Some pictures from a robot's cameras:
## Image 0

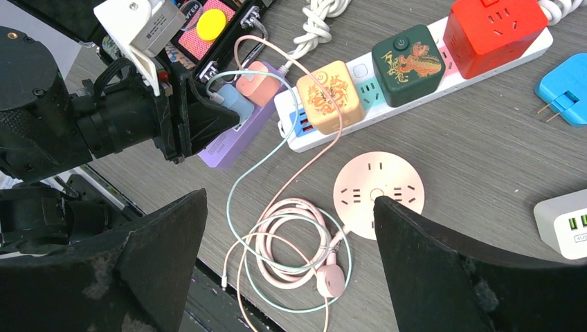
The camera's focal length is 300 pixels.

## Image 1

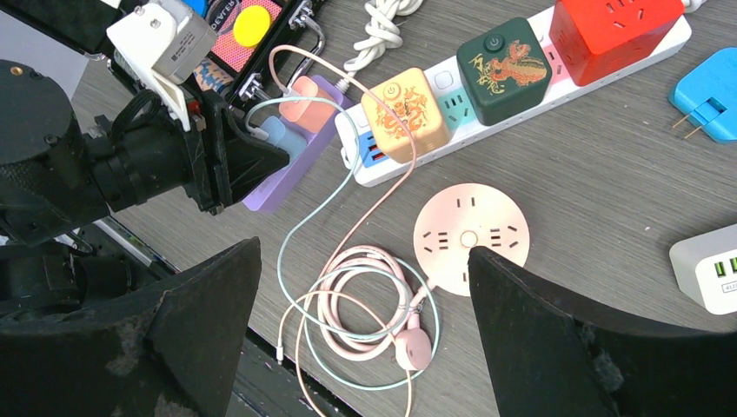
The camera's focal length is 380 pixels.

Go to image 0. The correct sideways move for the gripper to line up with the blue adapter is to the right.
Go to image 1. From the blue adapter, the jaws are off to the left as seen in the photo.
